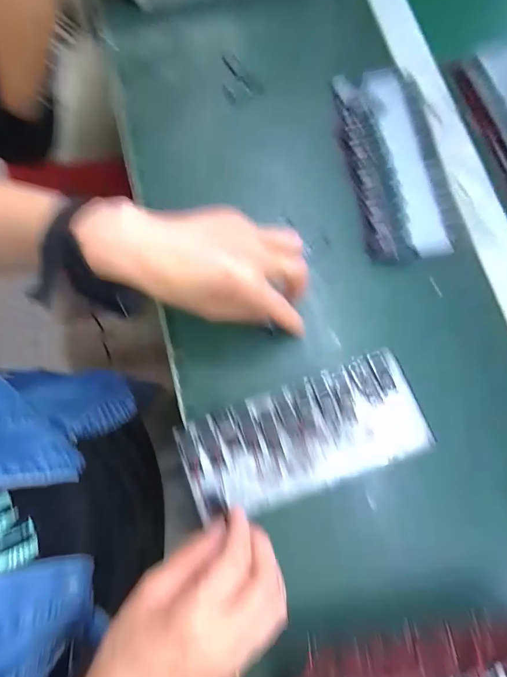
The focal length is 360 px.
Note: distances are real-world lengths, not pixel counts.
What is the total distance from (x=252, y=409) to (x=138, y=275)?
0.141m

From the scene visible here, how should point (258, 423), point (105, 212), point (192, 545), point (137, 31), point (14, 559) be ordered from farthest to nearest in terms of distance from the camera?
point (137, 31) > point (258, 423) > point (105, 212) > point (192, 545) > point (14, 559)

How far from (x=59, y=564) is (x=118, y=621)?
2.11 inches

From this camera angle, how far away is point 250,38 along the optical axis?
0.501 m

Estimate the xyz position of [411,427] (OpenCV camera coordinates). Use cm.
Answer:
(12.9, 7.5, 29.9)

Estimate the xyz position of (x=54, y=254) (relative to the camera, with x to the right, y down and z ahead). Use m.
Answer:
(-0.149, -0.061, 0.266)

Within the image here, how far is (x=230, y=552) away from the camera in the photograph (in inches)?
8.74

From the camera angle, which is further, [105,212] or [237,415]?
[237,415]

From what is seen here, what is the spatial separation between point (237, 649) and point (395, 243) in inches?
13.53

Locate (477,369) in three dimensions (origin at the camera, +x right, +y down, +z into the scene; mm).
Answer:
(203, 31, 339)

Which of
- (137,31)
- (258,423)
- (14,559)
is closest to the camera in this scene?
(14,559)

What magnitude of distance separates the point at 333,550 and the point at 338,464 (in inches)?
2.74

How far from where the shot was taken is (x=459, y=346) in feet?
1.119

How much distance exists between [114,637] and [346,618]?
0.545 ft

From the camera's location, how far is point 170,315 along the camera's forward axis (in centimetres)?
34.2

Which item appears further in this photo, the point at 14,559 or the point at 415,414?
the point at 415,414

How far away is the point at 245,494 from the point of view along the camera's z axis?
0.281 meters

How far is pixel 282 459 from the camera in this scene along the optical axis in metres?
0.294

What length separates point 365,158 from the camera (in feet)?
1.229

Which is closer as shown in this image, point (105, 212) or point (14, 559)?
point (14, 559)

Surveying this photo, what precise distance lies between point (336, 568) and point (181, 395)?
19.0 centimetres

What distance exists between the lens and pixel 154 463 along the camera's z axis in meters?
0.407

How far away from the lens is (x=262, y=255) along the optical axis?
0.269 m
